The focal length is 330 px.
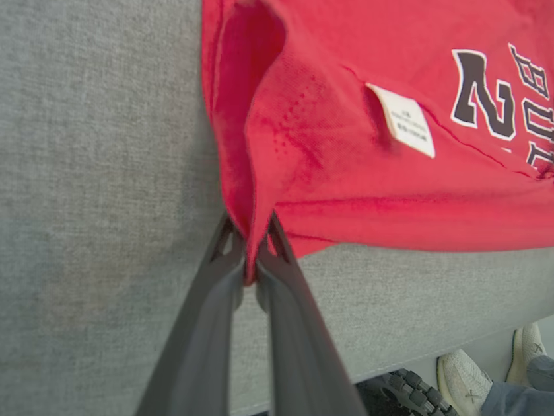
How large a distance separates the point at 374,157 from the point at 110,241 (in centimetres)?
11.4

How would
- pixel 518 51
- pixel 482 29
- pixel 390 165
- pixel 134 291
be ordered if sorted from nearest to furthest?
1. pixel 134 291
2. pixel 390 165
3. pixel 482 29
4. pixel 518 51

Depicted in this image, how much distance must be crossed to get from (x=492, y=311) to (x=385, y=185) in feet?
0.545

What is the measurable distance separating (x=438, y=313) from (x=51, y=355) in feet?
0.672

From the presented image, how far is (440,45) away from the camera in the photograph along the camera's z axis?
189 millimetres

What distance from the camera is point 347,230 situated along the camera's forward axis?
0.505ft

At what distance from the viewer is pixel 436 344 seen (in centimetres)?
21.3

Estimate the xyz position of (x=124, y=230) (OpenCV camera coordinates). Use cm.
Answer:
(-5.0, 0.7, 10.1)

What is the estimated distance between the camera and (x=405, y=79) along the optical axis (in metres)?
0.172

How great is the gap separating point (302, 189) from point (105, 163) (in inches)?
2.85

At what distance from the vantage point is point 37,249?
87 millimetres

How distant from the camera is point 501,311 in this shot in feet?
0.855

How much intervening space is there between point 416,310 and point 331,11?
164 millimetres

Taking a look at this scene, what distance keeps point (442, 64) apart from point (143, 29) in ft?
0.540

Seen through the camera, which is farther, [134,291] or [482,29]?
[482,29]

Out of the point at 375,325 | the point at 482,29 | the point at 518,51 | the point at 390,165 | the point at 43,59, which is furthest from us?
the point at 518,51

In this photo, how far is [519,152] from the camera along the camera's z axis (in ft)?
0.773

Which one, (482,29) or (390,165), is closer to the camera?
(390,165)

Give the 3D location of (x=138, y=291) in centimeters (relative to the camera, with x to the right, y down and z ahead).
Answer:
(-4.7, 2.9, 10.5)

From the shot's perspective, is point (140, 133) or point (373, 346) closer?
point (140, 133)

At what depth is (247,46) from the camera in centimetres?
11.6

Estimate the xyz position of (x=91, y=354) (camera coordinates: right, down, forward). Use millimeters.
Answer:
(-60, 48, 99)

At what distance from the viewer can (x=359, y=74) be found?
0.151 meters
